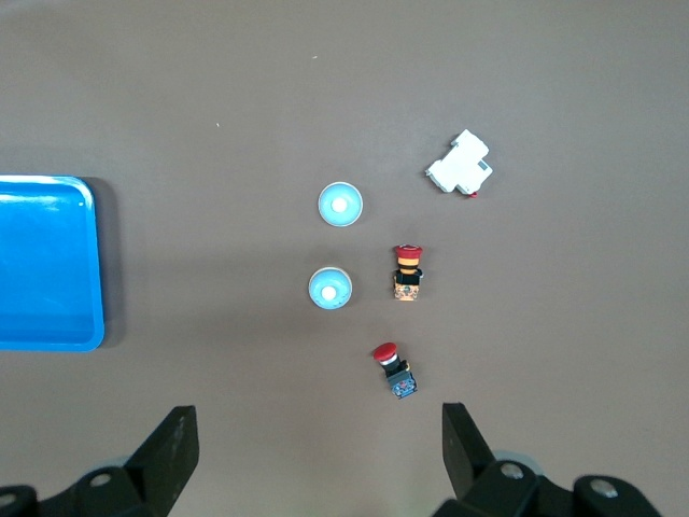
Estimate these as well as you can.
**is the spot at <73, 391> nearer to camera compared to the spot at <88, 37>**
No.

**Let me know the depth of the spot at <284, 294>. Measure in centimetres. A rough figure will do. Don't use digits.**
Sixty-three centimetres.

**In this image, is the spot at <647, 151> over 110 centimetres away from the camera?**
No.

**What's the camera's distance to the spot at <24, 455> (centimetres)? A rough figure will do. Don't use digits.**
Seventy centimetres.

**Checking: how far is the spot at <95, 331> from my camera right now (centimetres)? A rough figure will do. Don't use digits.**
Sixty-two centimetres.

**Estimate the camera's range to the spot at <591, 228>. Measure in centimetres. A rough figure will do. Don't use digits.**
Sixty centimetres.

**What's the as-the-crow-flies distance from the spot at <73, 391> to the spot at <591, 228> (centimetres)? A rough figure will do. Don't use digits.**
Eighty-four centimetres.

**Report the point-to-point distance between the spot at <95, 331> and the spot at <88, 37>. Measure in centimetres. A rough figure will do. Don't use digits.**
Forty-two centimetres.

